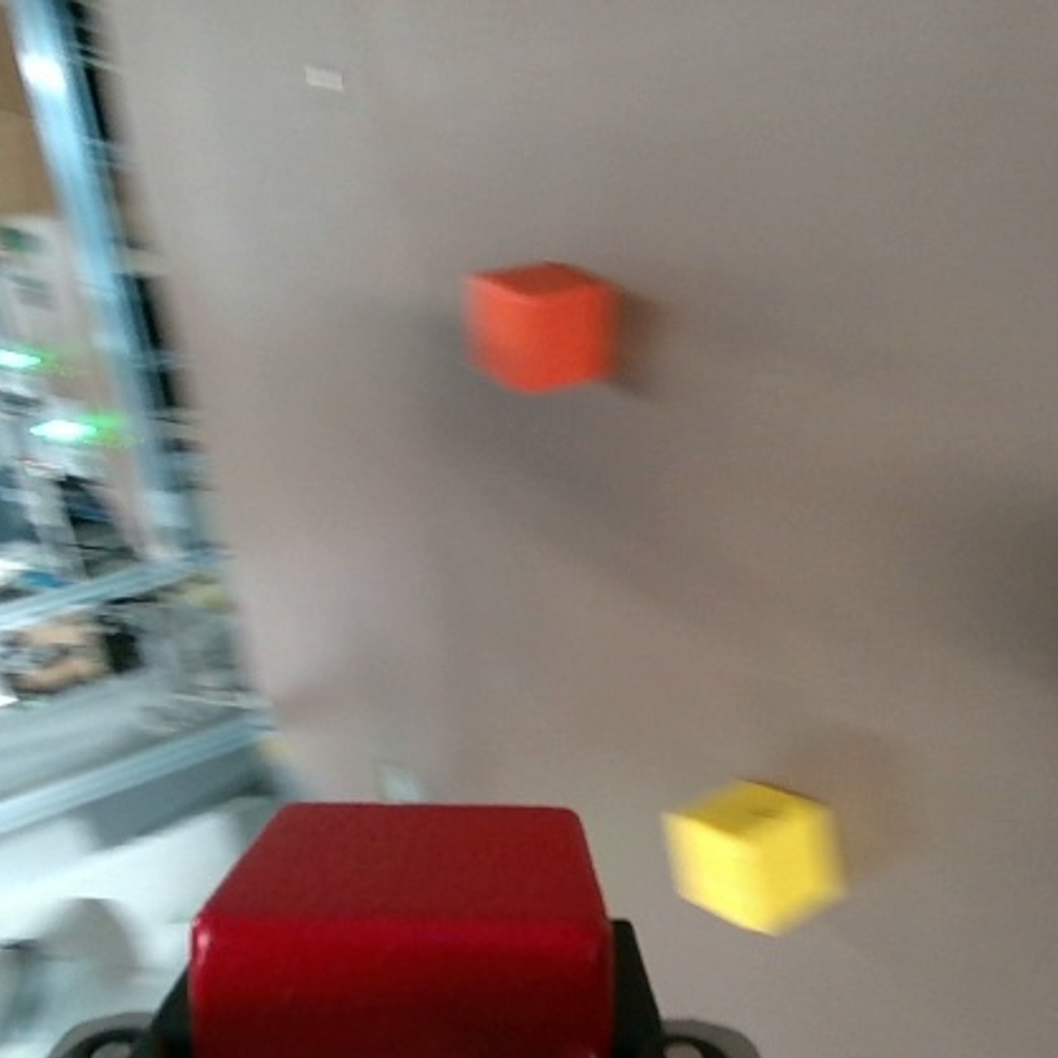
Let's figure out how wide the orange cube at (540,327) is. Something like 7.7 cm.
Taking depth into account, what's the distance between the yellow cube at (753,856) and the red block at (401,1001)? Around 36.1 cm, point to point.
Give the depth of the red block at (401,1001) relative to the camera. It's about 11.8 cm away.
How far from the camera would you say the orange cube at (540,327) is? Roughly 47.6 cm from the viewpoint.
